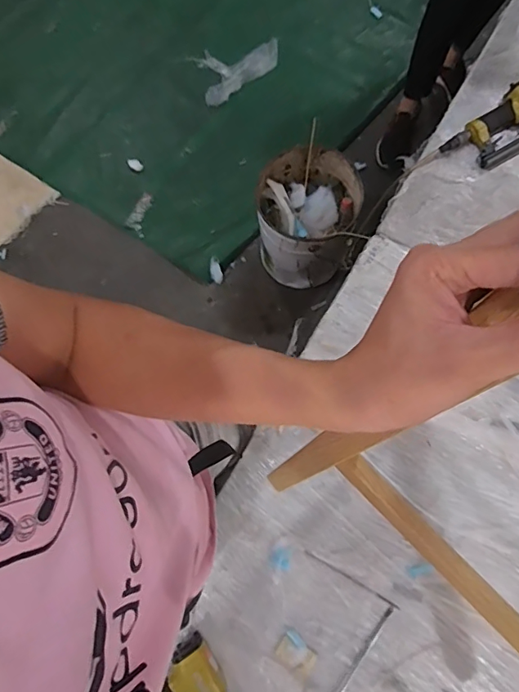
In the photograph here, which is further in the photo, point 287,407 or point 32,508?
point 287,407

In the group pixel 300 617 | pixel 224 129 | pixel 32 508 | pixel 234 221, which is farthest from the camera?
pixel 224 129

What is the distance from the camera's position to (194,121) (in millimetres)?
1774

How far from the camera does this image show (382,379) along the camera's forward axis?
0.733 feet

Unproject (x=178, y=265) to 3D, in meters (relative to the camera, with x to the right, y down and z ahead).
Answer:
(-0.269, -0.272, 1.589)

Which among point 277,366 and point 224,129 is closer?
point 277,366

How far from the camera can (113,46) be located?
5.974ft

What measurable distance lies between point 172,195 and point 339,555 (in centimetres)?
131.3

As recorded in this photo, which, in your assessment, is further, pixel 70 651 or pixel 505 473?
pixel 505 473

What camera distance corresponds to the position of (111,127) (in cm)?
177.2

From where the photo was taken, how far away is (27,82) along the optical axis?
178.6 cm

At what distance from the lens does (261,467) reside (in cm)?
80.8

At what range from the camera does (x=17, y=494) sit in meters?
0.203

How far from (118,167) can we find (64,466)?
5.768ft

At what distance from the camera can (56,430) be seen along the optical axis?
23.7 cm

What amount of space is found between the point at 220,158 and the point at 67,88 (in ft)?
2.154

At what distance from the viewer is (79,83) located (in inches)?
69.98

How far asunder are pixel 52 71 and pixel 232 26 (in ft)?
2.316

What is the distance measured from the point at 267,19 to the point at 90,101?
0.769m

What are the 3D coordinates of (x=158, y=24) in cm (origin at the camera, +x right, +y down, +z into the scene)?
(-38.6, -124.3, 182.4)

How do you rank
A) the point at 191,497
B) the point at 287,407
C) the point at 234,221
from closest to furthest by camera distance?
the point at 287,407, the point at 191,497, the point at 234,221

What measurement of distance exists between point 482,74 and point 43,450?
119.3 cm

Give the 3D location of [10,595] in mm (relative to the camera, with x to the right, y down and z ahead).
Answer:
(-102, 102, 199)
